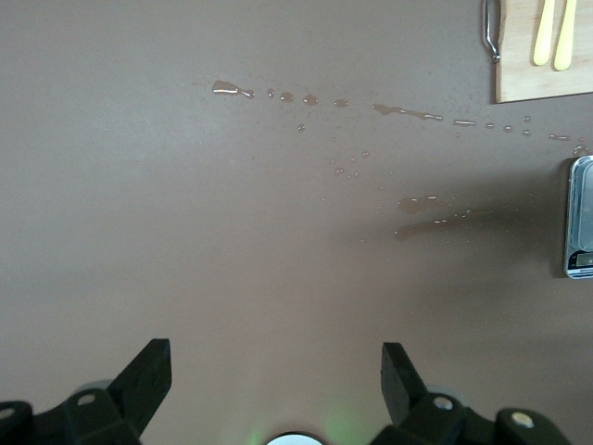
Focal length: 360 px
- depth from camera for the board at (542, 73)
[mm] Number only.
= 525
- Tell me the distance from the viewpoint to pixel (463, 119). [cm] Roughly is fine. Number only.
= 56
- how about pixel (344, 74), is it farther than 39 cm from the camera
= yes
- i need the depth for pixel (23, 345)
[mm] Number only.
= 646
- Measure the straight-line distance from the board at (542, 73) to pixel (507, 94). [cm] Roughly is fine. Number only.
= 5
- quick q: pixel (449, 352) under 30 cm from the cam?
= no
